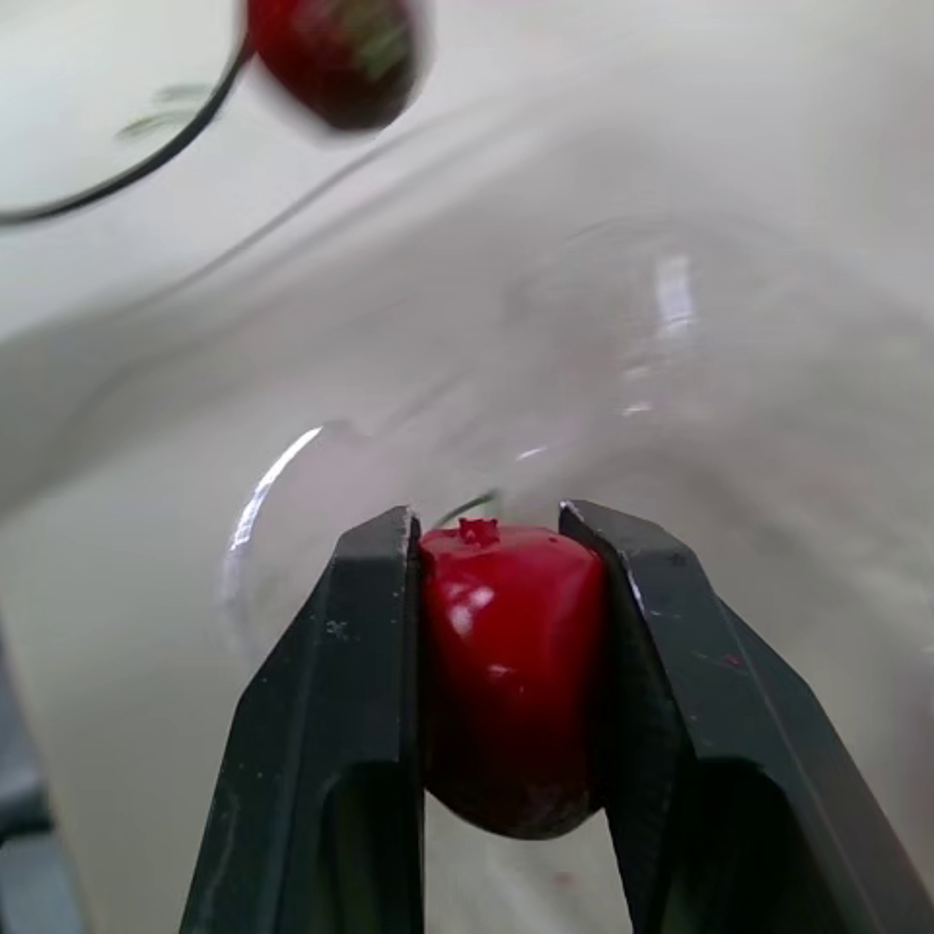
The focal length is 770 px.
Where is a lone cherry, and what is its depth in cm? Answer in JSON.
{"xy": [510, 664], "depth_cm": 6.9}
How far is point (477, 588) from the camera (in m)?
0.073
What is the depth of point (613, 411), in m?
0.242
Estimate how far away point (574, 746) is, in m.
0.071
